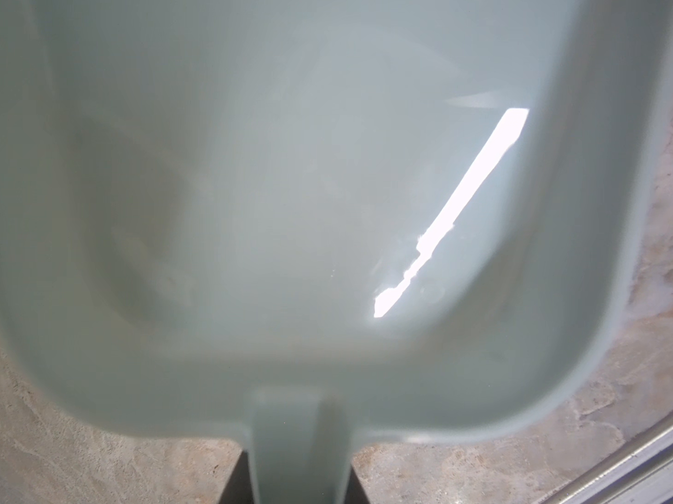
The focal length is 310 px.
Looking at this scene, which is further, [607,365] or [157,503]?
[157,503]

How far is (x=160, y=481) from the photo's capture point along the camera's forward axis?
21.8 cm

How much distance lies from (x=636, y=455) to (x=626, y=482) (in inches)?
0.75

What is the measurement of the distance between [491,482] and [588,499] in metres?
0.06

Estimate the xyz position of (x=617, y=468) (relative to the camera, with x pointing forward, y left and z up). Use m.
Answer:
(0.205, -0.166, -0.122)

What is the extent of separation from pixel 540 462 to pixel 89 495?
13.75 inches

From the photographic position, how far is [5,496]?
228 mm

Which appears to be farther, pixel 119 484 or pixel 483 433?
pixel 119 484

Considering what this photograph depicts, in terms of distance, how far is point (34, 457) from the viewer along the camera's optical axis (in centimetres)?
21.6

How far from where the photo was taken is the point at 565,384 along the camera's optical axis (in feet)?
0.61

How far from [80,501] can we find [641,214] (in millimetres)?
434

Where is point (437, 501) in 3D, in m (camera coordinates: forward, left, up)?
(0.217, -0.069, -0.163)

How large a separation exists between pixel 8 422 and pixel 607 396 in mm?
425

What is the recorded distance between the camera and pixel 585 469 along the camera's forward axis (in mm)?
207

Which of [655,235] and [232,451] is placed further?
[232,451]

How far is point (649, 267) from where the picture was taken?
17.8 centimetres

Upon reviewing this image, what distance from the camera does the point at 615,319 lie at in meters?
0.18

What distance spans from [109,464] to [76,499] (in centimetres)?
6.2

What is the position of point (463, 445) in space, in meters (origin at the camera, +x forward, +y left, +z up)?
(0.205, -0.080, -0.117)

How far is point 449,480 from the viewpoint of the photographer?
0.697 feet

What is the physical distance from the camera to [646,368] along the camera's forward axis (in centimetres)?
19.1
